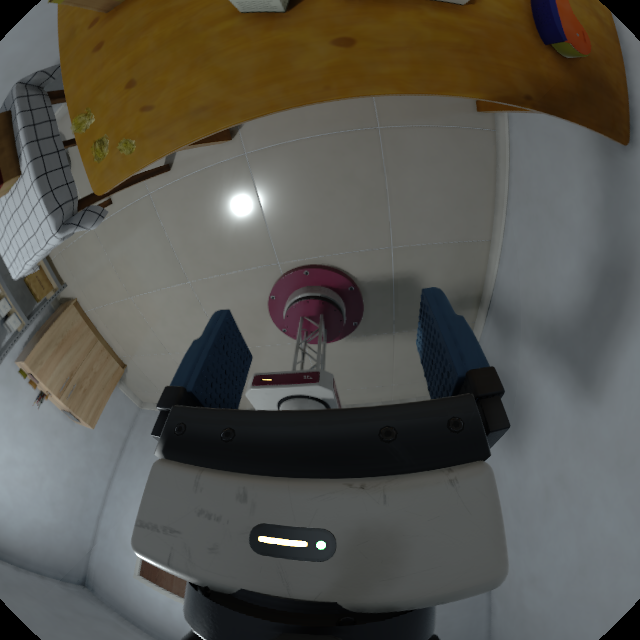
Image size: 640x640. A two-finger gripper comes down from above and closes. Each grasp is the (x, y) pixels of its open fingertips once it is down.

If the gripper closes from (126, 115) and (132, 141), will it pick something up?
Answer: No

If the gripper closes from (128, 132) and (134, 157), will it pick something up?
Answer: Yes

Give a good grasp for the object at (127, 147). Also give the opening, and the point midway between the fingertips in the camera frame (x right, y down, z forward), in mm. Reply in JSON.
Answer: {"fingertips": [[127, 155], [133, 134]], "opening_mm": 46, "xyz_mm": [-372, -342, 318]}

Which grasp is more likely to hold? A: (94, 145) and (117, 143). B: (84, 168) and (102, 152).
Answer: A

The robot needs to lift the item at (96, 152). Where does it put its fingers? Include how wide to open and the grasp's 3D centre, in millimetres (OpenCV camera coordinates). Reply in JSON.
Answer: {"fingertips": [[97, 162], [116, 144]], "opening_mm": 75, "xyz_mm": [-446, -347, 318]}

